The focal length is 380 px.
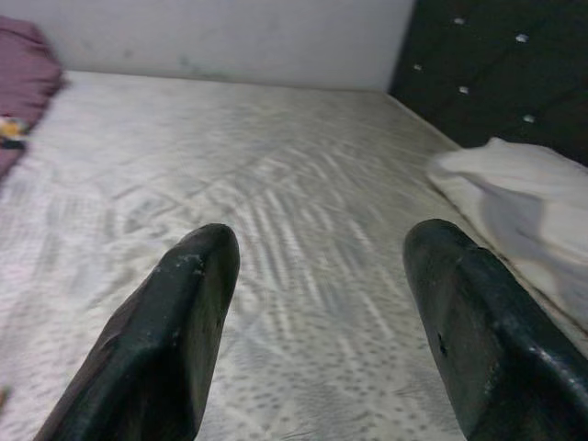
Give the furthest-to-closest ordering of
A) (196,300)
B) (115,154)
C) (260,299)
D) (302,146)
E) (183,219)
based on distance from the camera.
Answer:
(302,146)
(115,154)
(183,219)
(260,299)
(196,300)

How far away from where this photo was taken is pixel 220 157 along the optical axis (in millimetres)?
901

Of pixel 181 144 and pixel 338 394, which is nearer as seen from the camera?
pixel 338 394

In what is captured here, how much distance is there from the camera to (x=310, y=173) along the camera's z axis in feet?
3.000

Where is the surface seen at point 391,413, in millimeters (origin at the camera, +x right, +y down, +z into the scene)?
(115, 235, 456)

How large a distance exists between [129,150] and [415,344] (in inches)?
28.60

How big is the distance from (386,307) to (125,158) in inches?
24.95

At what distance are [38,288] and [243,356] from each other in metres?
0.306

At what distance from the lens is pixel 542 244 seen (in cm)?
69.1

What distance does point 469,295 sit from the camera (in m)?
0.070

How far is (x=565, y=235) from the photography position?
0.657 metres

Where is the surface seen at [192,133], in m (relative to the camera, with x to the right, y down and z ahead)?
(-0.276, -0.229, 0.980)

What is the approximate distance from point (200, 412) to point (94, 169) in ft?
2.687

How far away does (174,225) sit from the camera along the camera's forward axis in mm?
673

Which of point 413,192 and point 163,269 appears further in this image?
point 413,192

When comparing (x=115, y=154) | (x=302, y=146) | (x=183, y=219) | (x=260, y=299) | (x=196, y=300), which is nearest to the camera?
(x=196, y=300)

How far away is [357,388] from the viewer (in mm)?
477

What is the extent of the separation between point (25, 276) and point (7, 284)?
2.2cm

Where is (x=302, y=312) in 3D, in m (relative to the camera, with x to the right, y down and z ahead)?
(0.007, 0.137, 0.560)

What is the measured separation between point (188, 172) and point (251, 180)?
138mm

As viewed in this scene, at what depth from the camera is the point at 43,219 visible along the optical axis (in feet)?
2.071

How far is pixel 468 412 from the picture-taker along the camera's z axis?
7.2cm

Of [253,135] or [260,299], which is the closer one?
[260,299]
